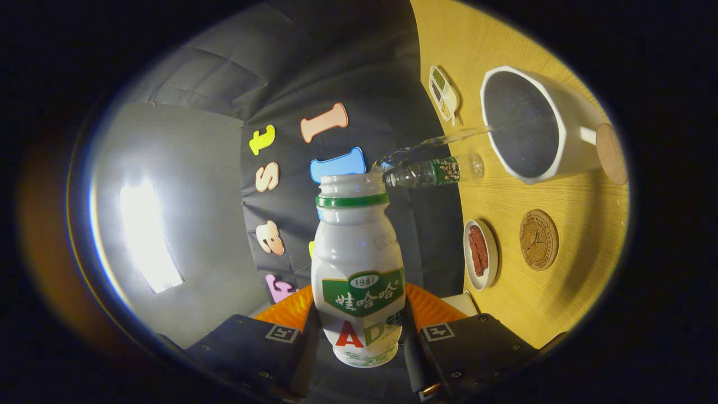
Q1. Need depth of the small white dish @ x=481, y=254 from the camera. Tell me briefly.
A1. Approximately 32.1 centimetres.

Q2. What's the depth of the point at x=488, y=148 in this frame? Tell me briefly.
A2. About 25.1 centimetres from the camera.

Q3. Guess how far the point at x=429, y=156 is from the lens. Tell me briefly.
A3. 68.3 centimetres.

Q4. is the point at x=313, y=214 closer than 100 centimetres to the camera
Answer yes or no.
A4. yes

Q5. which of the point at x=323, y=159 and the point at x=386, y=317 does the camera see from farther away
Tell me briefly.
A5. The point at x=323, y=159, by depth.

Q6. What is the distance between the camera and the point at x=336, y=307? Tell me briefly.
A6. Roughly 8.4 centimetres.

